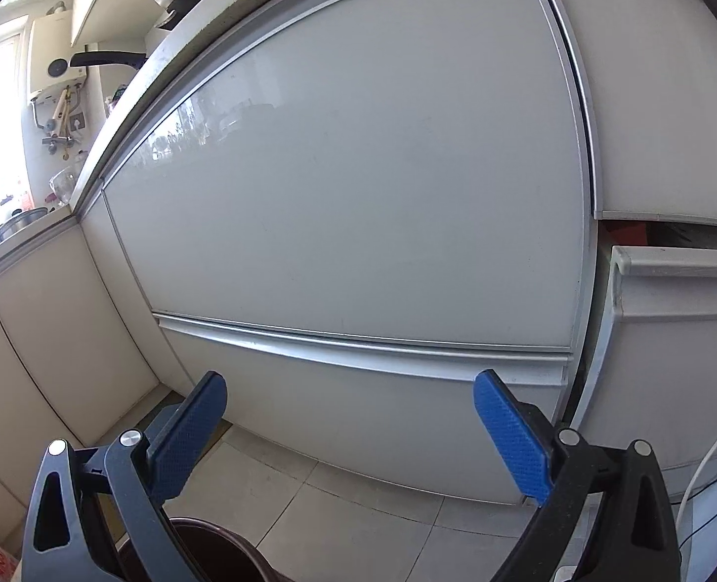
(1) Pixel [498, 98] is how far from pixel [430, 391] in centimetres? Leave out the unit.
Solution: 26.1
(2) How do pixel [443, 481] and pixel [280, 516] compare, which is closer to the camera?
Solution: pixel [443, 481]
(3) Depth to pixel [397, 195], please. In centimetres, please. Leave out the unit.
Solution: 20.8
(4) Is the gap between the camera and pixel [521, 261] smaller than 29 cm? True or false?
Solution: true
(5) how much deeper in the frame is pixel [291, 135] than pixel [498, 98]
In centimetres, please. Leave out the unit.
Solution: 7.5
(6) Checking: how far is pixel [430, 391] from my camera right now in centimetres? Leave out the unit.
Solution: 28.9
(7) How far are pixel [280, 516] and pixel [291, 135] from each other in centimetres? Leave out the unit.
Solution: 66.8
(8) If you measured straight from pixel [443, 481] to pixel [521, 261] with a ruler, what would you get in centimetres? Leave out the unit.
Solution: 35.7
